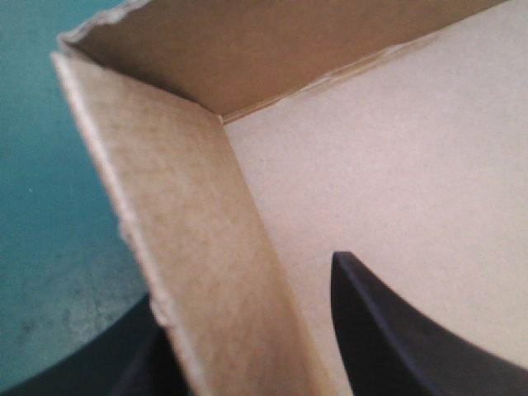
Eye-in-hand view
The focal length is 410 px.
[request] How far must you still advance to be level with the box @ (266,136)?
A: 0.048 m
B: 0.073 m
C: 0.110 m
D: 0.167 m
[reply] B
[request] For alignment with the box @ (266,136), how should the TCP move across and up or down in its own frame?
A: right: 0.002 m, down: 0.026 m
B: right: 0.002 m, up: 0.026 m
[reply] B
